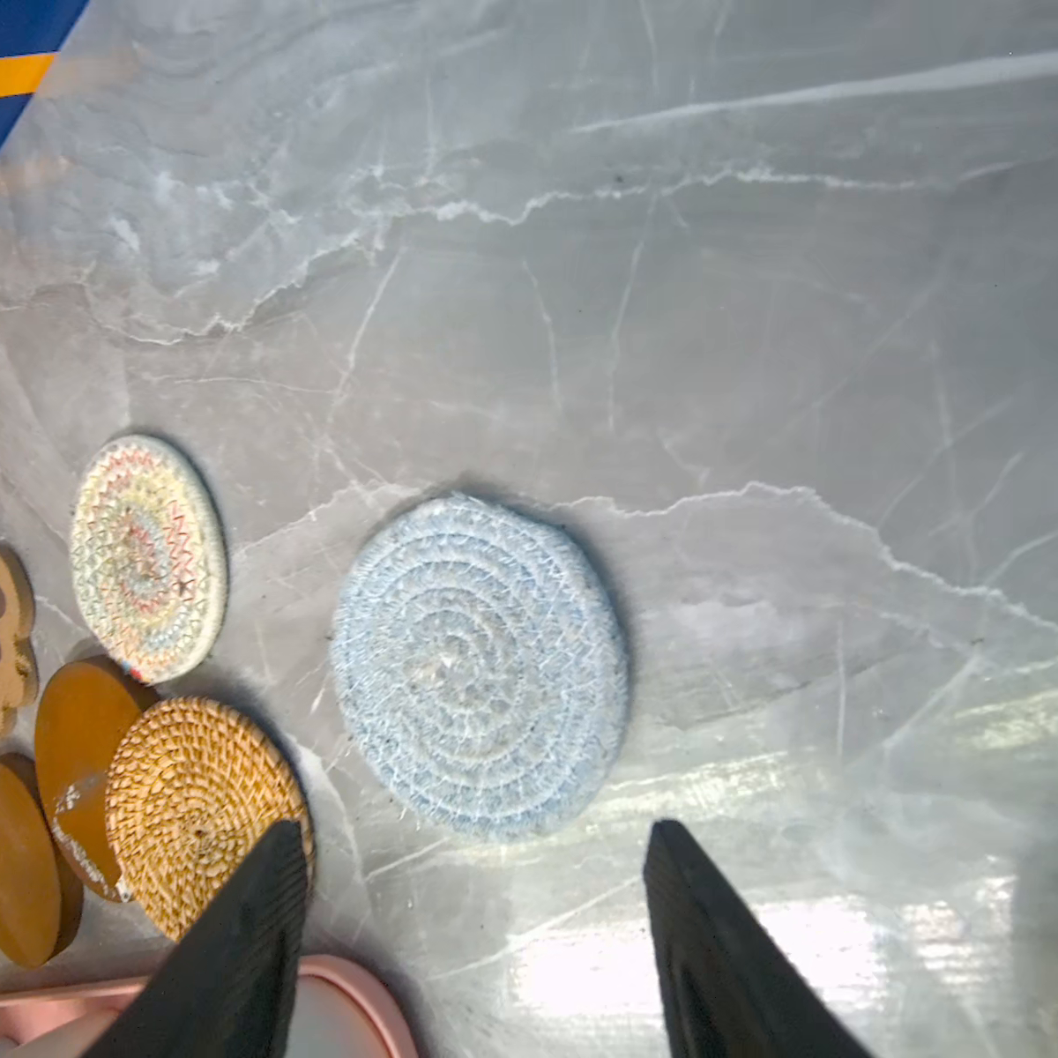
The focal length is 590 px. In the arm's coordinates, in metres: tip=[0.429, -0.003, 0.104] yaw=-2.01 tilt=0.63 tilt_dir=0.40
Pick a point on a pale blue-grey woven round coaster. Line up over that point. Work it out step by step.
Pale blue-grey woven round coaster: at (478, 665)
Spot straight below the gripper: (617, 689)
Gap right in the picture ~ -0.047 m
Gap up in the picture ~ -0.001 m
Picture right, in the arm's axes = (cos(yaw), sin(yaw)) = (cos(-2.01), sin(-2.01)) = (-0.425, -0.905)
Picture up, in the arm's axes = (-sin(yaw), cos(yaw)) = (0.905, -0.425)
Move = gap right * picture right + gap up * picture up = -0.047 * (-0.425, -0.905) + (-0.001) * (0.905, -0.425) = (0.019, 0.043) m
New position = tip + move = (0.429, -0.003) + (0.019, 0.043) = (0.448, 0.040) m
Distance to move = sqrt(0.019**2 + 0.043**2) = 0.047 m
Lined up to begin with (within 0.02 m)? 0.047 >= 0.02, so no
